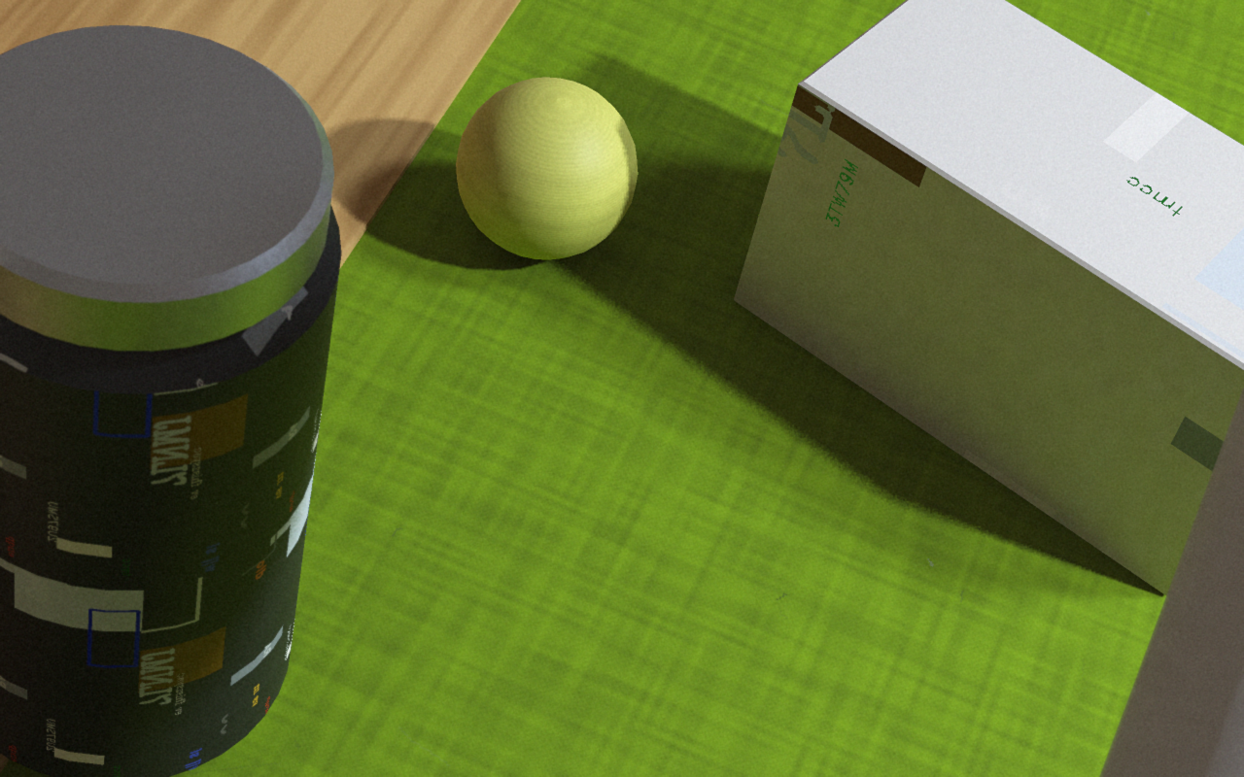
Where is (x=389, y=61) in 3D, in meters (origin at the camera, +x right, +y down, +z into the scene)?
(-0.059, -0.083, 0.636)

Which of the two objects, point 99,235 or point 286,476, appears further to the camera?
point 286,476

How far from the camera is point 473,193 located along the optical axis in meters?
0.579

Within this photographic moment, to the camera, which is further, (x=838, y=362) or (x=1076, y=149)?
(x=838, y=362)

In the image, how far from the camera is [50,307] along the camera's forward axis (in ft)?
1.261

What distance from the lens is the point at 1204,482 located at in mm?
538

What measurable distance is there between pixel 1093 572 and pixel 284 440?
21.8 cm

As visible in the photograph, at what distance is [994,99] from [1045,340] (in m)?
0.056

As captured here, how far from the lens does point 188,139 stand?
15.94 inches

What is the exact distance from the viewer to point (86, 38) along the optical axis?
41.7 centimetres

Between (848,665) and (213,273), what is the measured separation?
0.662 ft

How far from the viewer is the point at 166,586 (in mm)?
433

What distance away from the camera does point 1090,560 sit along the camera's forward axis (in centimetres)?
56.7

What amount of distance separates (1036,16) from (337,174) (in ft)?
0.699

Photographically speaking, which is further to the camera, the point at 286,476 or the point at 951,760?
the point at 951,760

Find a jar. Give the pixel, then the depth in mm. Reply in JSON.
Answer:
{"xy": [154, 393], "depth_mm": 394}

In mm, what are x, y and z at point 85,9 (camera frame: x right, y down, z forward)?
(-135, -95, 629)

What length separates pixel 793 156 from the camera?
0.564m
